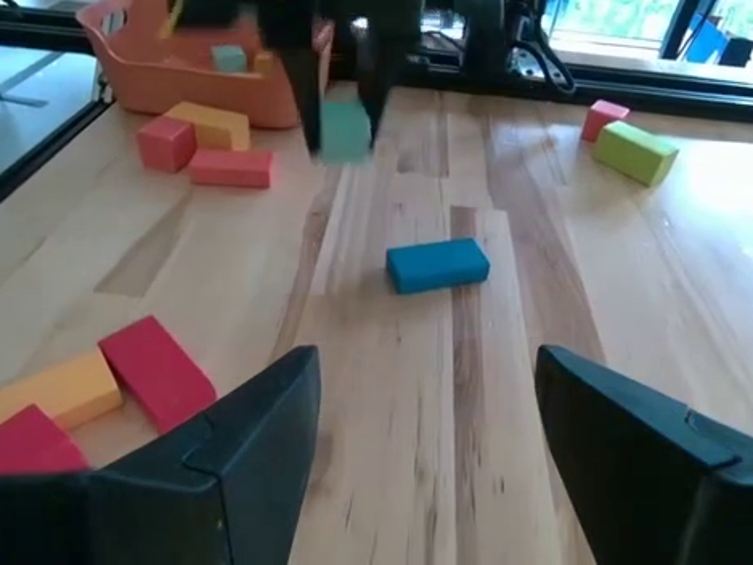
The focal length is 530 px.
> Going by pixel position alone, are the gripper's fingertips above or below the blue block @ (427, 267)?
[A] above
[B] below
[B] below
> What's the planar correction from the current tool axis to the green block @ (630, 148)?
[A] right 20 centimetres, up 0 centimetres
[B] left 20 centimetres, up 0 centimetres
[A] right 20 centimetres, up 0 centimetres
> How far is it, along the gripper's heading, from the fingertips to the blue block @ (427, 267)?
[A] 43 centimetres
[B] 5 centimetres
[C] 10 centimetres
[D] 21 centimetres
[D] 21 centimetres
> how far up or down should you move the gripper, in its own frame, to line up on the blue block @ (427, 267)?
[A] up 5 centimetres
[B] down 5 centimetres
[B] down 5 centimetres
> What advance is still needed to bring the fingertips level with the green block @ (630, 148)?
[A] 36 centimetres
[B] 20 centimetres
[A] 36 centimetres
